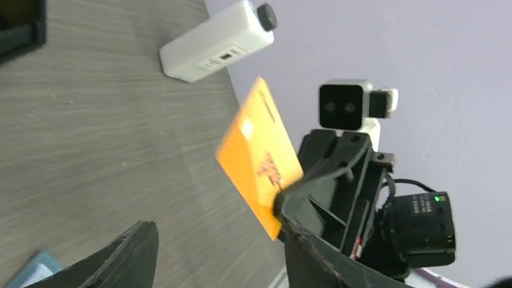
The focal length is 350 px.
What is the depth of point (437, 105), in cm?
60.5
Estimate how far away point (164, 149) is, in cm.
49.7
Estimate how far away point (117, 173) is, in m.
0.41
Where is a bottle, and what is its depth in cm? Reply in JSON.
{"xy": [239, 30], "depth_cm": 46.8}
